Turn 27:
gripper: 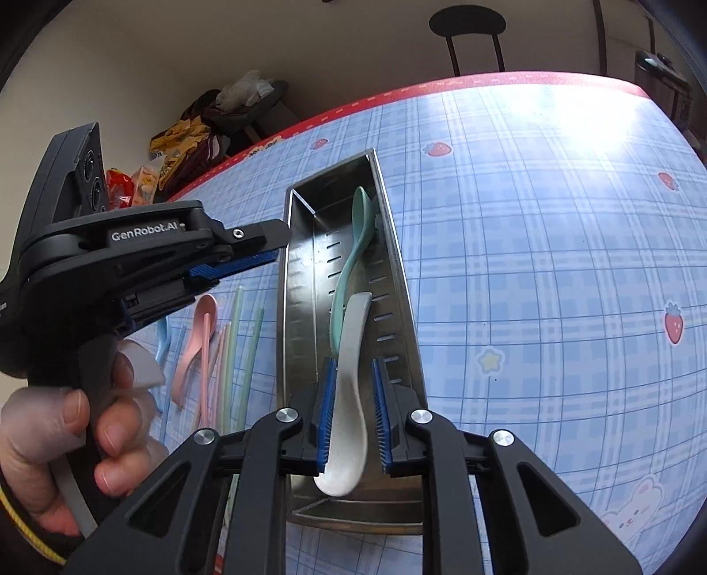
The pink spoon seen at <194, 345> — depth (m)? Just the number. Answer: 0.274
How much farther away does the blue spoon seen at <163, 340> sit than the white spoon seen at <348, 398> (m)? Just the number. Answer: 0.156
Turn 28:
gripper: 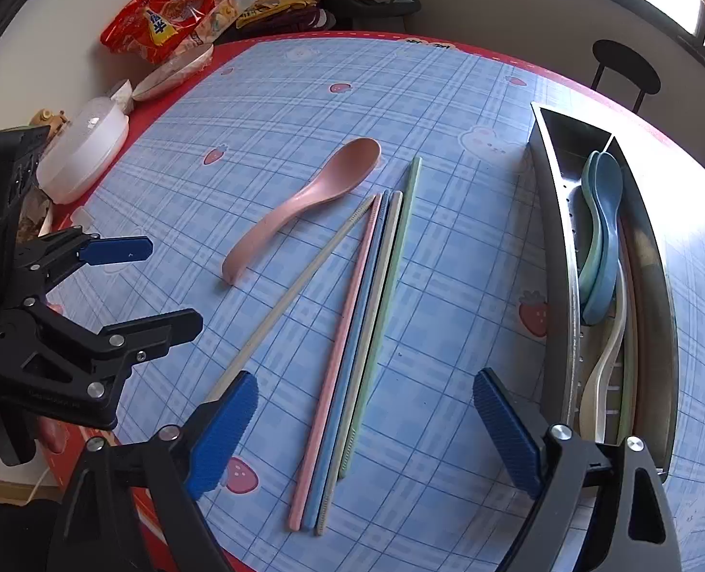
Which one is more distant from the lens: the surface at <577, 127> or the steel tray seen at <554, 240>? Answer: surface at <577, 127>
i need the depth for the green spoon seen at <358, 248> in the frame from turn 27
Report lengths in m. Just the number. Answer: 0.217
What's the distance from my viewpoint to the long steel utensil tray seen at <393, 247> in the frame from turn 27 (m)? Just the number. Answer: 0.170
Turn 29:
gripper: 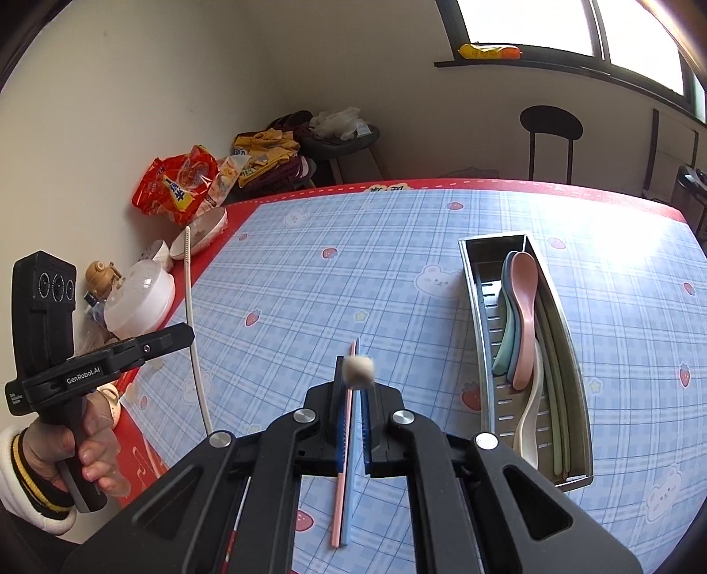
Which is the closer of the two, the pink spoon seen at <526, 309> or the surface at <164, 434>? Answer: pink spoon seen at <526, 309>
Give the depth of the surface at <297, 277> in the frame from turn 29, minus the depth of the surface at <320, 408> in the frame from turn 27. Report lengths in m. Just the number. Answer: 0.338
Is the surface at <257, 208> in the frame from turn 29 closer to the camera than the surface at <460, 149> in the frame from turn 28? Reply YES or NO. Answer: NO.
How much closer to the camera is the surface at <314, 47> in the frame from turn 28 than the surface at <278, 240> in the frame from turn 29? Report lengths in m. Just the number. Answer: 0.151
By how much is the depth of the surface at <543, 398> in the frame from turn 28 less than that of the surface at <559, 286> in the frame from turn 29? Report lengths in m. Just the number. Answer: 0.128
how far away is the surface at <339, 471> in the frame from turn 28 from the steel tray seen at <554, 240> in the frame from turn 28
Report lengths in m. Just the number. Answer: 0.186
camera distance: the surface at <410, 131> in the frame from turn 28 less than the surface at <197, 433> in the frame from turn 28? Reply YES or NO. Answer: NO.
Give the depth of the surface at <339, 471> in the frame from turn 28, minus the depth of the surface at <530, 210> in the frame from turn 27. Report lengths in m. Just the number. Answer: -0.037
